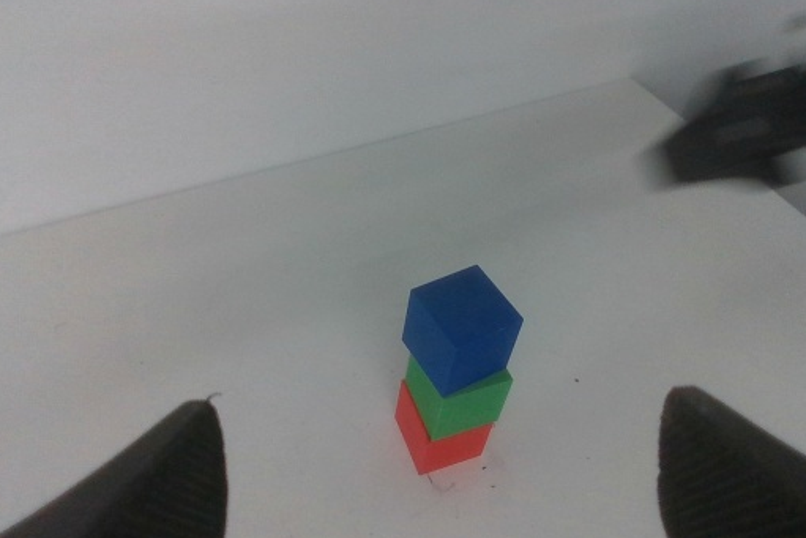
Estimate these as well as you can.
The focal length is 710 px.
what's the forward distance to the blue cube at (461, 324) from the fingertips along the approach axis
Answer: 290 mm
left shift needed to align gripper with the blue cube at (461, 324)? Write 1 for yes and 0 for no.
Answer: 0
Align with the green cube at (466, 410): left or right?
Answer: right
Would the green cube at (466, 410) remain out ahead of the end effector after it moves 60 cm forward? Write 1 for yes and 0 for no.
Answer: 0
